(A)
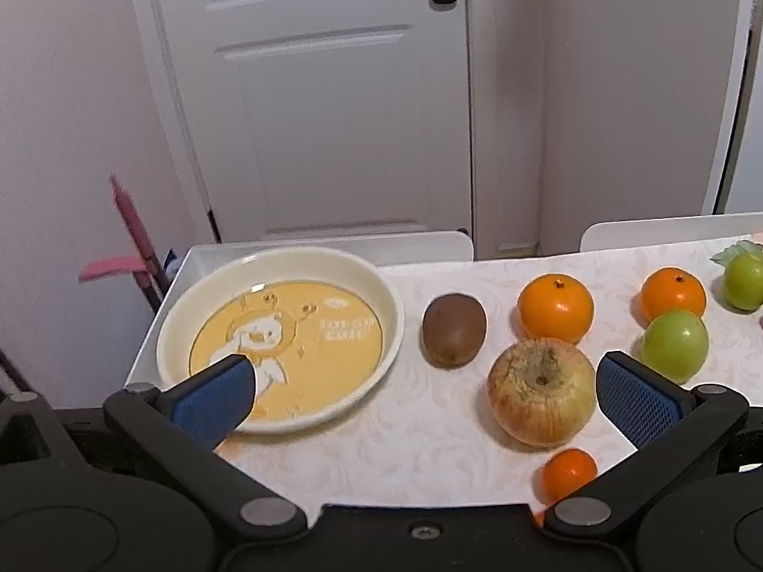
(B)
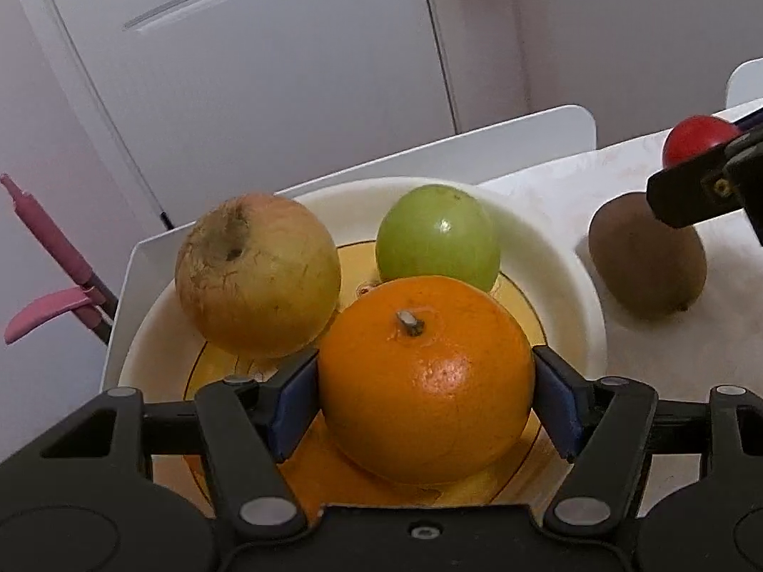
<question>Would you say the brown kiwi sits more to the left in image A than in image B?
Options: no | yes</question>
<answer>yes</answer>
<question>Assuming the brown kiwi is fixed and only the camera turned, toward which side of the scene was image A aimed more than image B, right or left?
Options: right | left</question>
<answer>right</answer>
